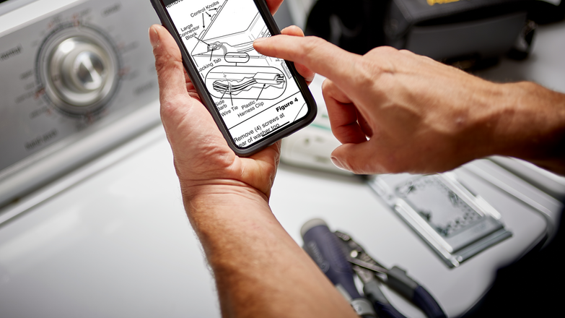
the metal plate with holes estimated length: 120 millimetres.
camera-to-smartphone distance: 425 millimetres.
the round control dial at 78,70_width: 75 millimetres.
